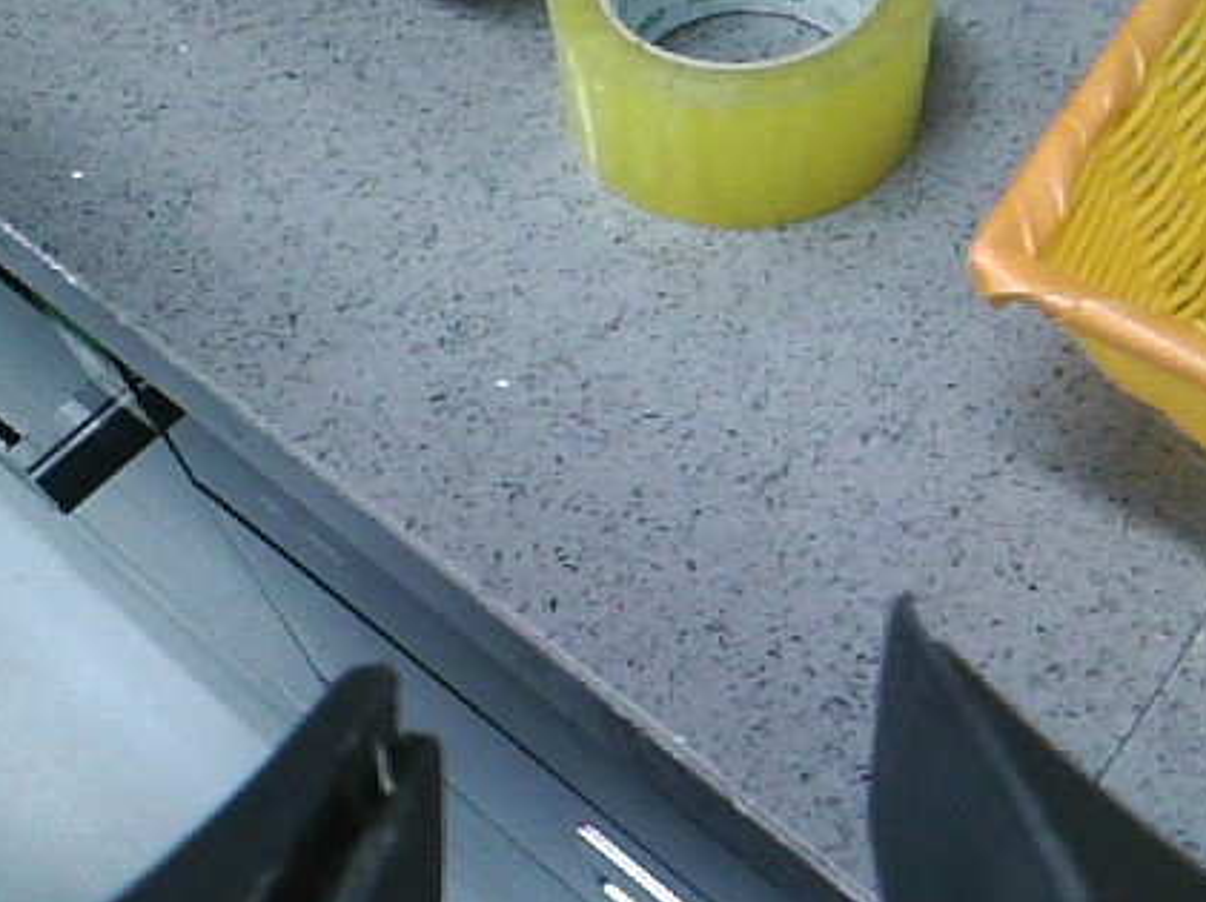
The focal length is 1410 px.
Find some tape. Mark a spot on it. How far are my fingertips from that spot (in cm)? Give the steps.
Where the fingertips would meet: at (654, 760), depth ≈ 11.7 cm
Tape: at (772, 141), depth ≈ 38.1 cm
Forward = object depth - fingertip depth = 38.1 - 11.7 = 26.4 cm
Right of the fingertips ≈ 3.8 cm
Down from the fingertips ≈ -9.5 cm
Total distance = sqrt(forward^2 + right^2 + down^2) = sqrt(26.4^2 + 3.8^2 + (-9.5)^2) = 28.3 cm
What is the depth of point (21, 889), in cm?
117.5
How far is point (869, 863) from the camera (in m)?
0.30
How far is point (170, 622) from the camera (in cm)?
130.7
